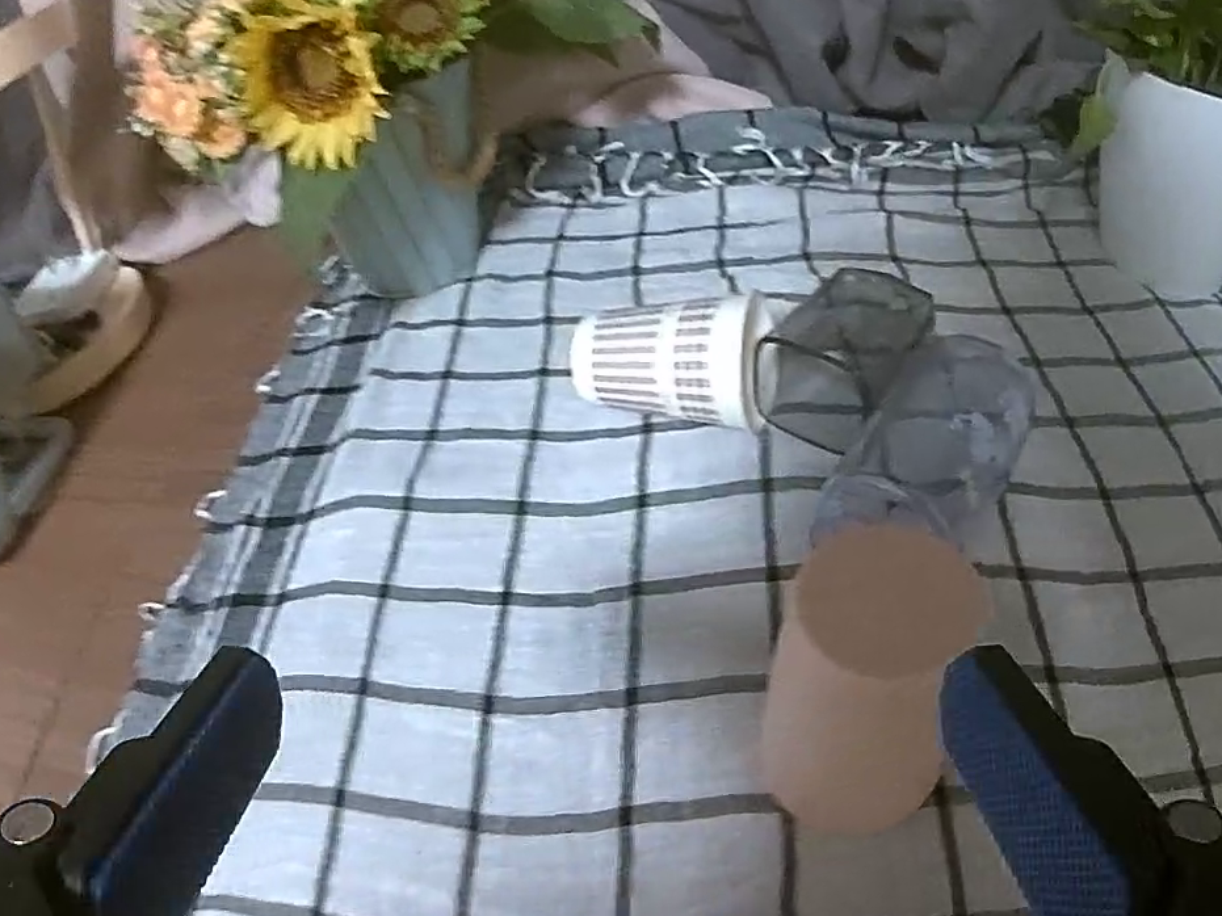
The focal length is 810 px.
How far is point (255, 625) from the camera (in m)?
0.37
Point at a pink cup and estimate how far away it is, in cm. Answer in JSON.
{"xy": [869, 689], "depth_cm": 20.3}
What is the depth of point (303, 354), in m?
0.53
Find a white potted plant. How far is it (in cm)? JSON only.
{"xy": [1197, 164], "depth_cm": 38.3}
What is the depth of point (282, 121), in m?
0.40
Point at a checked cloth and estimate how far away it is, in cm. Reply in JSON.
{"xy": [554, 558], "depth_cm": 37.6}
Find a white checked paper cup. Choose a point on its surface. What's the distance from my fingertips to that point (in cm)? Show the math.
Where the fingertips would meet: at (607, 632), depth: about 13.1 cm
White checked paper cup: at (672, 361), depth: about 39.3 cm
Forward = object depth - fingertip depth = 39.3 - 13.1 = 26.2 cm
Right of the fingertips: about 3.1 cm
Down from the fingertips: about -6.5 cm
Straight-line distance = sqrt(forward^2 + right^2 + down^2) = sqrt(26.2^2 + 3.1^2 + (-6.5)^2) = 27.2 cm
